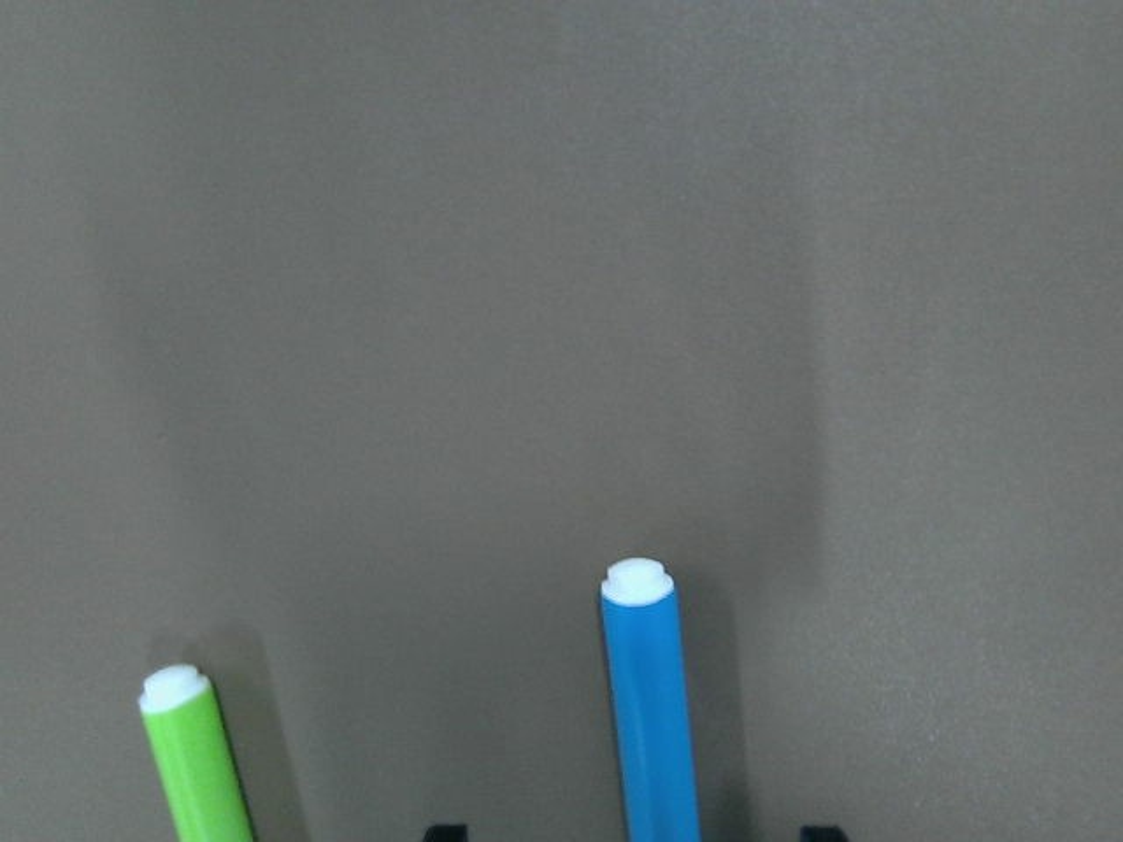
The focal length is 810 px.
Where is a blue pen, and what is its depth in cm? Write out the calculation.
Pixel: (637, 592)
Edges: (614, 705), (685, 697)
Apparent size = sqrt((685 - 614)**2 + (705 - 697)**2) = 71 px
Physical size ~ 1.5 cm
Depth = focal length * physical size / apparent size = 810 * 1.5 / 71 = 17.1 cm
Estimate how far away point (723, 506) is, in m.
0.170
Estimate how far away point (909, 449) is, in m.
0.164
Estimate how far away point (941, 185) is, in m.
0.155
